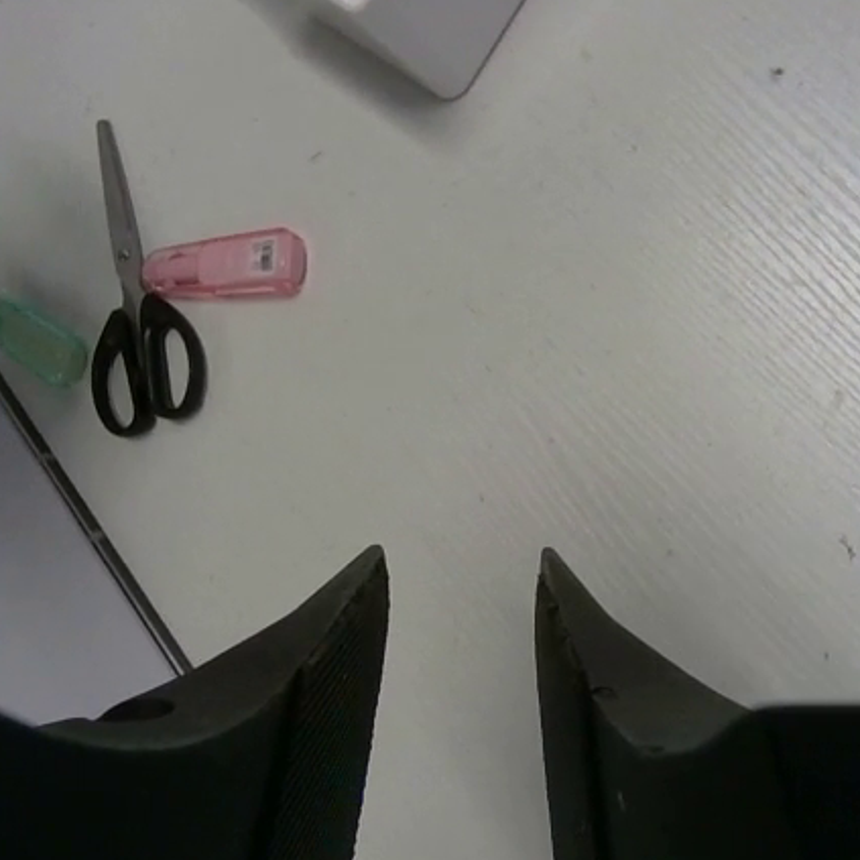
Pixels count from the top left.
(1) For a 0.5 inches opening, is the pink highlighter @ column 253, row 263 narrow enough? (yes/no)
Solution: no
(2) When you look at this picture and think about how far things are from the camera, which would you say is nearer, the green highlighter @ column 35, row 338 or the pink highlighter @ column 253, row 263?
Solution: the pink highlighter
